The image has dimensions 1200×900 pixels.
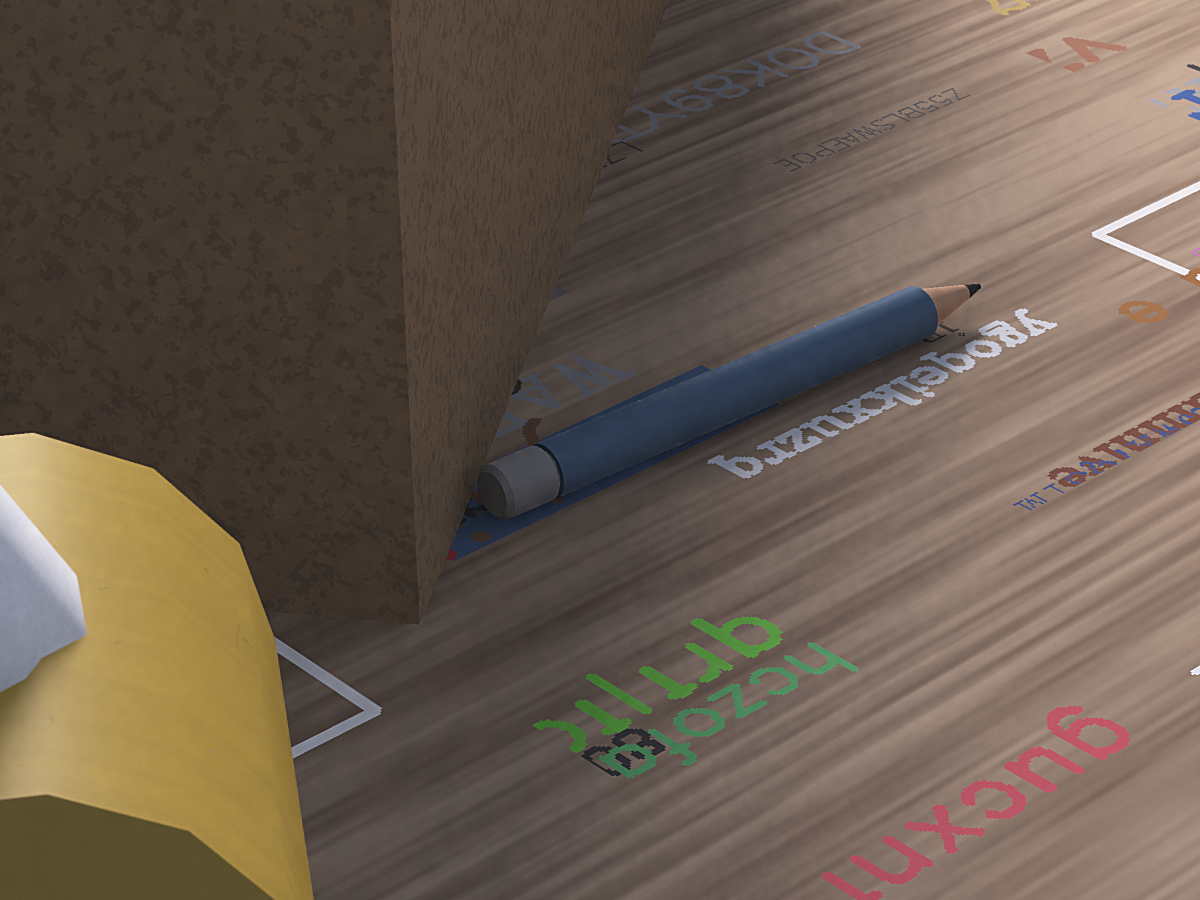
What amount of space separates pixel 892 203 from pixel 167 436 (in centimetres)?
19.5

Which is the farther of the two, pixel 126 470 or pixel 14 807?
pixel 126 470

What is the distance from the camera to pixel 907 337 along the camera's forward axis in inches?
23.93

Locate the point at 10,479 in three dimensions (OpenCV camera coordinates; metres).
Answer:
(-0.055, 0.003, 0.310)

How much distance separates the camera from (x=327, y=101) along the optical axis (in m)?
0.491

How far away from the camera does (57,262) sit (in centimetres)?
51.3

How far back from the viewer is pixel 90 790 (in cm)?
27.0

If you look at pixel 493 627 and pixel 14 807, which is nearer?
pixel 14 807

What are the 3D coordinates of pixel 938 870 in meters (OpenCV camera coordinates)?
(0.049, 0.061, 0.479)

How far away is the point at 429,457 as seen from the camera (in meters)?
0.533

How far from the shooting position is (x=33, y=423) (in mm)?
529

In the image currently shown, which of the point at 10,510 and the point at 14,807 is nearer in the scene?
the point at 14,807

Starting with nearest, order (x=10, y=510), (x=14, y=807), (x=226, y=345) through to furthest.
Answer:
(x=14, y=807)
(x=10, y=510)
(x=226, y=345)

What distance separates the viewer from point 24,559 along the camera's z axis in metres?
0.286

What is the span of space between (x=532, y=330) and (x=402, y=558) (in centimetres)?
9.7

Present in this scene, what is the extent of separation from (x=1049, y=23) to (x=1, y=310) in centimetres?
30.5

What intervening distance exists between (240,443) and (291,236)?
0.127ft

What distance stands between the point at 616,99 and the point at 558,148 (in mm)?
67

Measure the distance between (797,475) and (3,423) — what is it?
0.137m

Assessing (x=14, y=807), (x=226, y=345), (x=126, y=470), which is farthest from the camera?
(x=226, y=345)

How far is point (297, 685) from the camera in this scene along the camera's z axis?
521 millimetres

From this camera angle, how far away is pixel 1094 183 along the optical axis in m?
0.672

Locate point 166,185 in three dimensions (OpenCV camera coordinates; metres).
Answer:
(-0.066, -0.040, 0.503)
